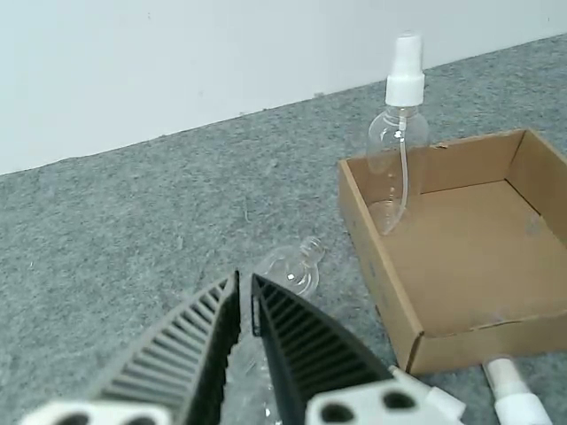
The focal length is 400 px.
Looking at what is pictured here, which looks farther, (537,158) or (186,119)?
(186,119)

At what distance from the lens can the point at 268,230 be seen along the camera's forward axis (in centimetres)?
37.6

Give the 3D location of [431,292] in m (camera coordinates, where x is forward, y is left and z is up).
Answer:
(0.299, -0.111, -0.056)

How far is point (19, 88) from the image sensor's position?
0.478 meters

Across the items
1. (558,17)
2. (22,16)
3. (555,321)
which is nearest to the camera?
(555,321)

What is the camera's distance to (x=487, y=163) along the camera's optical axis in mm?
357

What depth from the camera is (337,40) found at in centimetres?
55.6

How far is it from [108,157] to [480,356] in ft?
1.489

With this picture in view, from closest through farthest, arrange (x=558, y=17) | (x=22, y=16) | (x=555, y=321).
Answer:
1. (x=555, y=321)
2. (x=22, y=16)
3. (x=558, y=17)

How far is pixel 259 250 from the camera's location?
360 mm

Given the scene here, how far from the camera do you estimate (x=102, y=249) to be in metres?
0.381

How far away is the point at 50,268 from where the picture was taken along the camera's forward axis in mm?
373

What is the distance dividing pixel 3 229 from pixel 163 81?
10.21 inches

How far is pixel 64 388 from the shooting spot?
0.949 feet

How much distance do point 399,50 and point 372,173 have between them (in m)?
0.106

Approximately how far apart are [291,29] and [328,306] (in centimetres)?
38.9

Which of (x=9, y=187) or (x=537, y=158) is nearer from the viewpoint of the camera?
(x=537, y=158)

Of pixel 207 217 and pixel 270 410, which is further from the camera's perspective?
pixel 207 217

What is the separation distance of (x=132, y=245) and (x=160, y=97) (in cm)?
24.9

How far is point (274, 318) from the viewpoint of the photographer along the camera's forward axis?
0.110 metres

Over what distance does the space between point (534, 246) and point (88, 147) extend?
0.535m

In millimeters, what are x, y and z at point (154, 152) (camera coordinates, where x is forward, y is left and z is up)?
(496, 160, 80)

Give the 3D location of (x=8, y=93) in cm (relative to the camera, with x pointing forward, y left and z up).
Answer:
(47.7, 32.8, 14.8)
